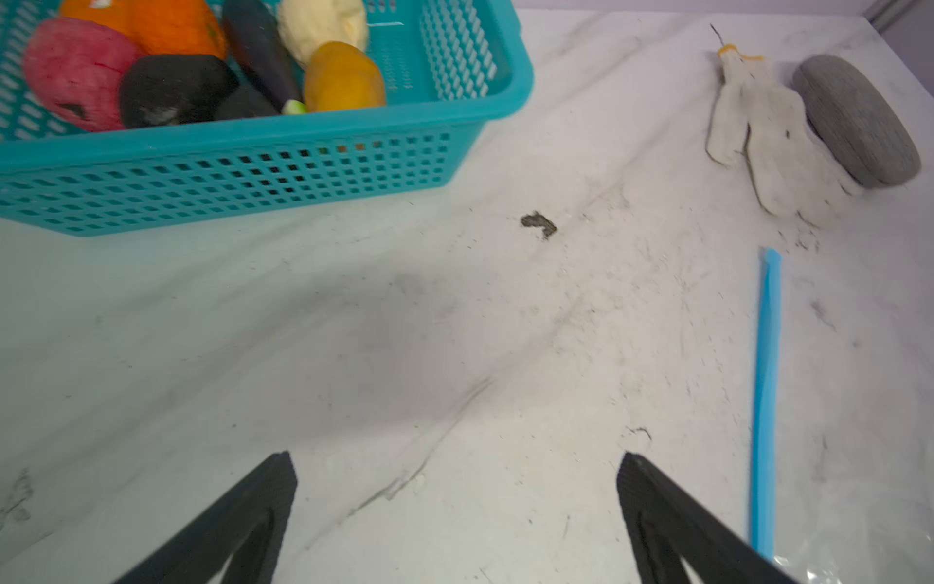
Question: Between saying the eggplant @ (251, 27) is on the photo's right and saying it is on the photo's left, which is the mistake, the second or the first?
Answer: the first

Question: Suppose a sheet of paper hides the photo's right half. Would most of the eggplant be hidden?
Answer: no

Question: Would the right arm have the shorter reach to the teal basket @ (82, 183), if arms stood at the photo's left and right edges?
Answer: no

